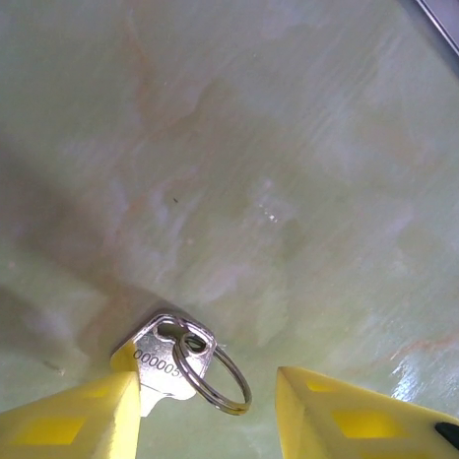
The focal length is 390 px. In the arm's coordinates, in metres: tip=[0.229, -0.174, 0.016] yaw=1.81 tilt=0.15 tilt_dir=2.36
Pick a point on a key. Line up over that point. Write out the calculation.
Key: pixel (144, 354)
Going straight down, the gripper lands at: (204, 370)
Gap right in the picture ≈ -0.015 m
Gap up in the picture ≈ 0.007 m
Picture right, in the arm's axes = (cos(yaw), sin(yaw)) = (cos(1.81), sin(1.81)) = (-0.237, 0.972)
Picture up, in the arm's axes = (-sin(yaw), cos(yaw)) = (-0.972, -0.237)
Move = gap right × picture right + gap up × picture up = -0.015 × (-0.237, 0.972) + 0.007 × (-0.972, -0.237) = (-0.003, -0.016) m
New position = tip + move = (0.229, -0.174) + (-0.003, -0.016) = (0.226, -0.190) m
Distance to move = √((-0.003)² + (-0.016)²) = 0.016 m
Lined up before the move (within 0.02 m)? 0.016 < 0.02, so yes
